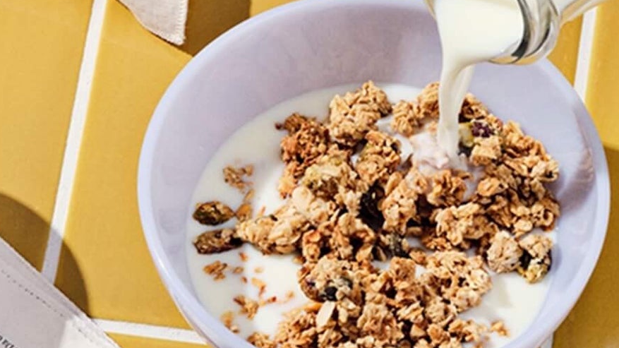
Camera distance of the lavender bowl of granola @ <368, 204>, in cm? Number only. 84.0
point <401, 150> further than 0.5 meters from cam Yes
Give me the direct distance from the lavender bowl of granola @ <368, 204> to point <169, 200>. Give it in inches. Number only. 2.6
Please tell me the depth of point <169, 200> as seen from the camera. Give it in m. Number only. 0.827
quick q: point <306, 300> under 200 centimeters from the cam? Yes
